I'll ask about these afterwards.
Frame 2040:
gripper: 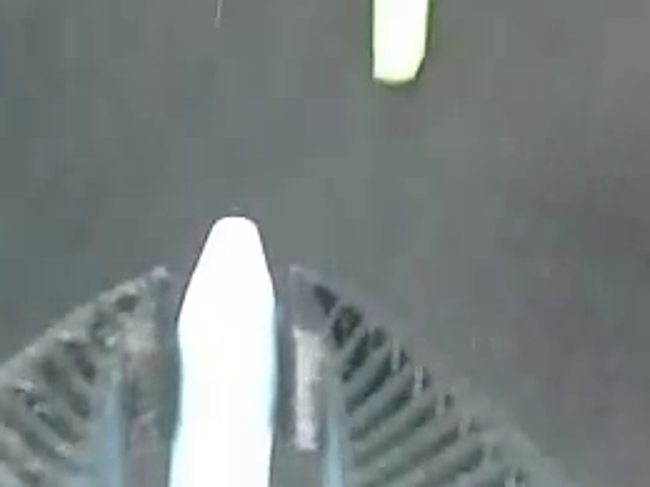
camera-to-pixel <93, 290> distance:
240mm
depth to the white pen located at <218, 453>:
128mm
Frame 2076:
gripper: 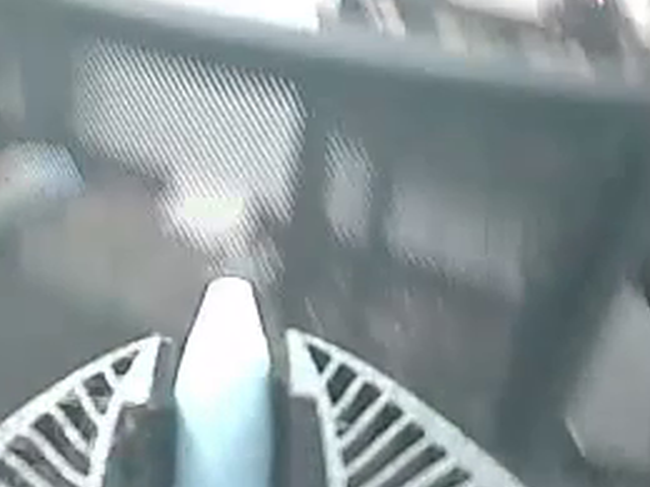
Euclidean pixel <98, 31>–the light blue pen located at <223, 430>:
496mm
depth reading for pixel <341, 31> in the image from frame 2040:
243mm
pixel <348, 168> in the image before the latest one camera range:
245mm
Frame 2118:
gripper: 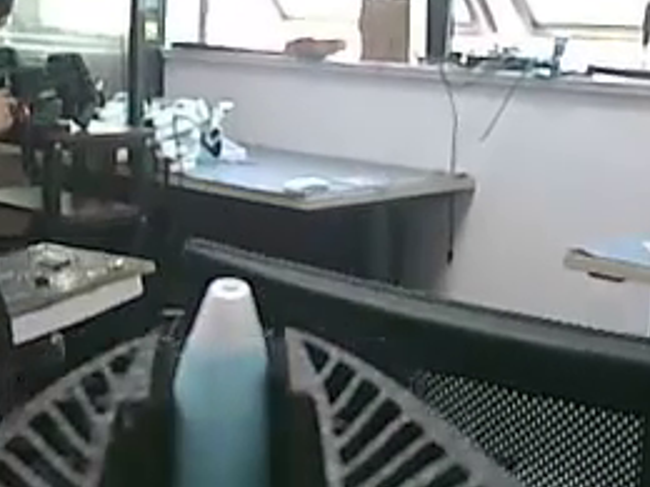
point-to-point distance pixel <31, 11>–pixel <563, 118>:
1547mm
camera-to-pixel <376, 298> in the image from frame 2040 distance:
248mm
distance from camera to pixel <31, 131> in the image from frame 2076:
661mm
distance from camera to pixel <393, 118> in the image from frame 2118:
2959mm
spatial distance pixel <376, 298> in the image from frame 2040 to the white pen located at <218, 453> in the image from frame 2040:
123mm
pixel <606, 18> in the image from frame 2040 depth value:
250mm
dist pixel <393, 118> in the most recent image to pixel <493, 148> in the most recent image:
309mm
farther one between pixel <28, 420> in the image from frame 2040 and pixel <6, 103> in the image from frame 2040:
pixel <6, 103> in the image from frame 2040
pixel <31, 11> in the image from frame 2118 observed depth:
3188mm
